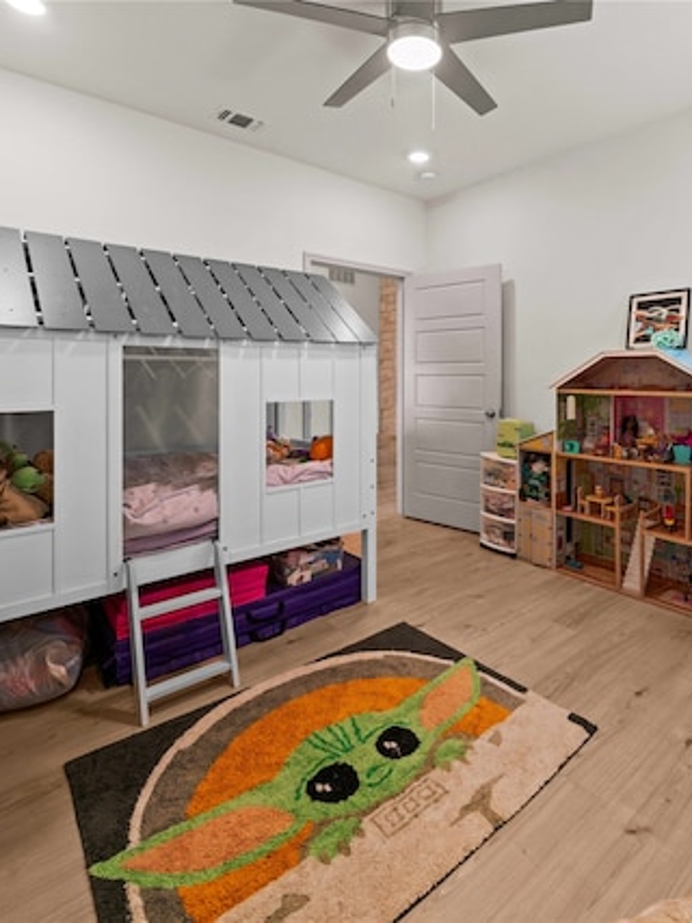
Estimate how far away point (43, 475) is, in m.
2.094
